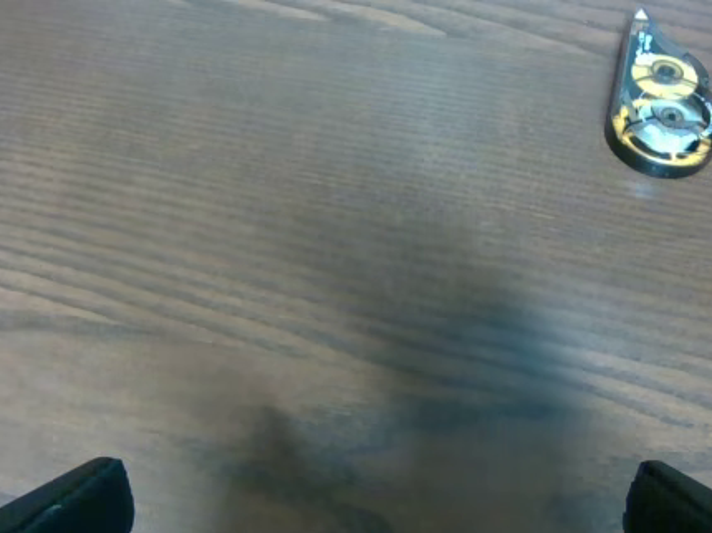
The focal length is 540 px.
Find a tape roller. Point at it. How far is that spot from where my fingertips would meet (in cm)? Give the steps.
Where the fingertips would meet: at (369, 489), depth: about 9.5 cm
Tape roller: at (666, 118), depth: about 22.5 cm
Forward = object depth - fingertip depth = 22.5 - 9.5 = 13.0 cm
Right of the fingertips: about 12.4 cm
Down from the fingertips: about -11.0 cm
Distance = sqrt(forward^2 + right^2 + down^2) = sqrt(13.0^2 + 12.4^2 + (-11.0)^2) = 21.1 cm
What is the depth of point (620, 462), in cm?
17.3
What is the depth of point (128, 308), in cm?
19.8
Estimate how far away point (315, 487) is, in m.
0.169
